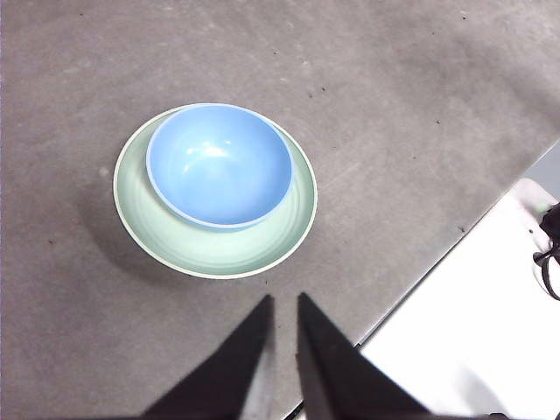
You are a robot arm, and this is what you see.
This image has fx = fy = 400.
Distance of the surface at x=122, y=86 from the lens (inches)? Estimated at 17.8 inches.
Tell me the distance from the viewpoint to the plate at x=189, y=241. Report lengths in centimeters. Roughly 38.2 centimeters from the viewpoint.
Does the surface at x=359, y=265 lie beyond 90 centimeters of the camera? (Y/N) N
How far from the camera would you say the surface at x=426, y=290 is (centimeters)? Close to 42.9 centimeters.
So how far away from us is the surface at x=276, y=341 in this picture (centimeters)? 36.8 centimeters.
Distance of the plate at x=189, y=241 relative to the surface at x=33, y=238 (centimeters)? I'd say 13.5 centimeters.
